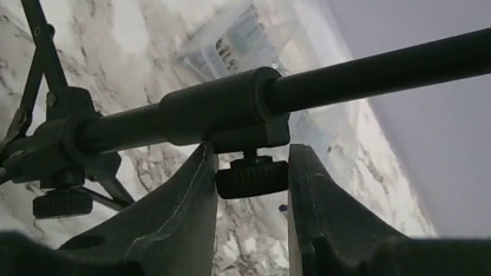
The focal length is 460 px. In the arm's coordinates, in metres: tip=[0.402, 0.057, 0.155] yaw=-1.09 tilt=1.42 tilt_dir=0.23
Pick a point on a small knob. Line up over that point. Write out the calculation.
Small knob: at (250, 176)
Going straight down, the gripper lands at: (15, 201)
Error right in the image ≈ -0.012 m (as if seen from straight overhead; perspective puts the point's pixel right of the landing spot)
Error up in the image ≈ -0.010 m (as if seen from straight overhead; perspective puts the point's pixel above the landing spot)
Image right, in the arm's axes = (cos(yaw), sin(yaw)) = (cos(-1.09), sin(-1.09)) = (0.462, -0.887)
Image up, in the arm's axes = (-sin(yaw), cos(yaw)) = (0.887, 0.462)
Move = error right · image right + error up · image up = -0.012 · (0.462, -0.887) + (-0.010) · (0.887, 0.462) = (-0.014, 0.006) m
Target = tip + move = (0.402, 0.057) + (-0.014, 0.006) = (0.388, 0.063) m
Distance to move = √((-0.014)² + 0.006²) = 0.015 m
Already lined up (within 0.02 m)? 0.015 < 0.02, so yes
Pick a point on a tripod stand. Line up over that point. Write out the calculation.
Tripod stand: at (427, 60)
Going straight down, the gripper lands at: (15, 201)
Error right in the image ≈ -0.019 m (as if seen from straight overhead; perspective puts the point's pixel right of the landing spot)
Error up in the image ≈ 0.009 m
Image right, in the arm's axes = (cos(yaw), sin(yaw)) = (cos(-1.09), sin(-1.09)) = (0.462, -0.887)
Image up, in the arm's axes = (-sin(yaw), cos(yaw)) = (0.887, 0.462)
Move = error right · image right + error up · image up = -0.019 · (0.462, -0.887) + 0.009 · (0.887, 0.462) = (-0.001, 0.021) m
Target = tip + move = (0.402, 0.057) + (-0.001, 0.021) = (0.401, 0.078) m
Distance to move = √((-0.001)² + 0.021²) = 0.021 m
Already lined up (within 0.02 m)? 0.021 ≥ 0.02, so no
